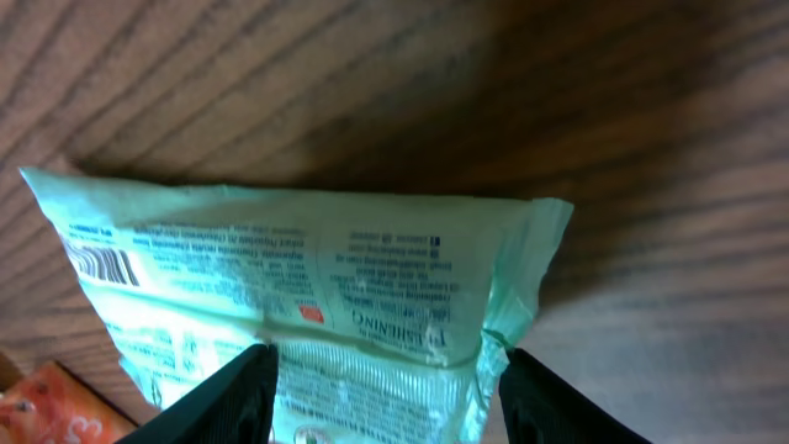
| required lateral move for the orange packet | Left |
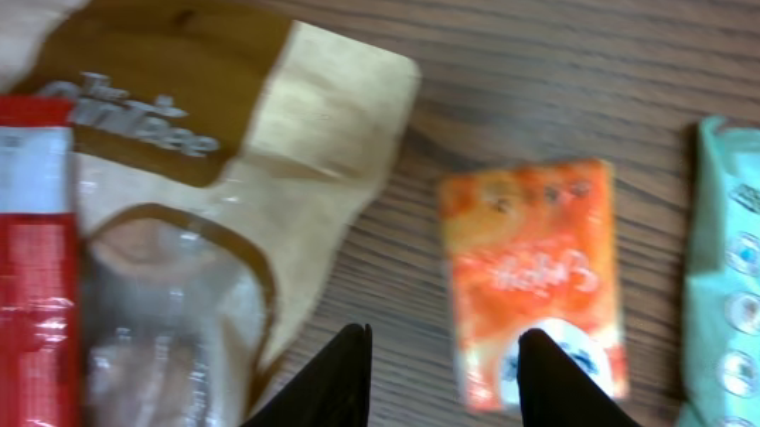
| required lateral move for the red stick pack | Left |
